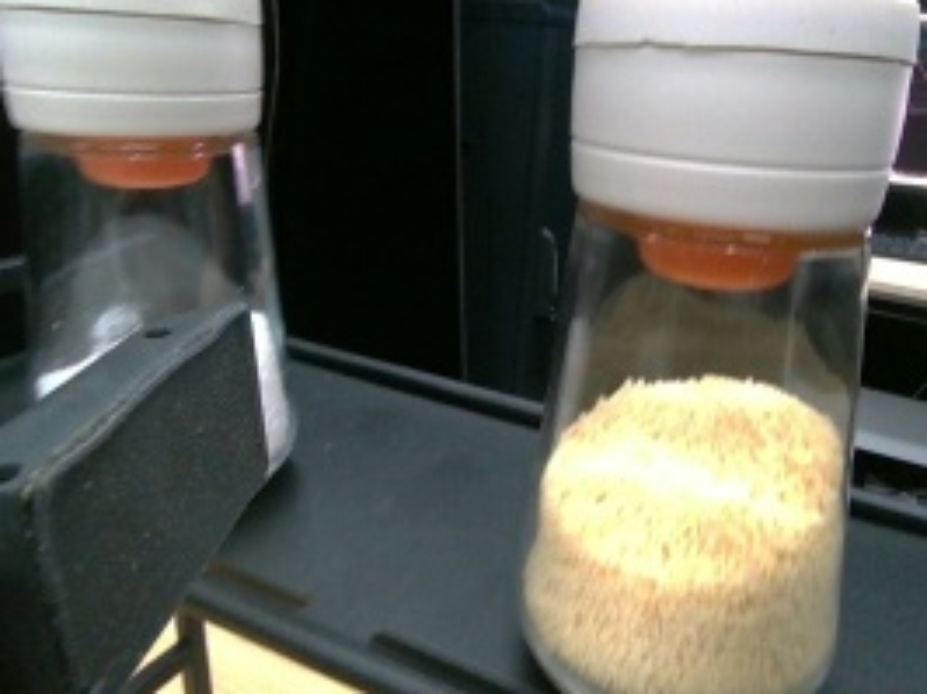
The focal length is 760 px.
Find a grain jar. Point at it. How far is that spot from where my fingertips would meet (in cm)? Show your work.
Where the fingertips would meet: at (616, 319), depth ≈ 11.2 cm
Grain jar: at (698, 434), depth ≈ 12.0 cm
Ahead = object depth - fingertip depth = 12.0 - 11.2 = 0.8 cm
Right of the fingertips ≈ 1.4 cm
Down from the fingertips ≈ 1.9 cm
Straight-line distance = √(ahead² + right² + down²) = √(0.8² + 1.4² + 1.9²) = 2.5 cm
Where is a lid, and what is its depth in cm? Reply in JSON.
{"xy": [744, 95], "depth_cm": 10.4}
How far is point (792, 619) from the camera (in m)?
0.128
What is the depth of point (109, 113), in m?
0.149
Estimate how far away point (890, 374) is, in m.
1.545
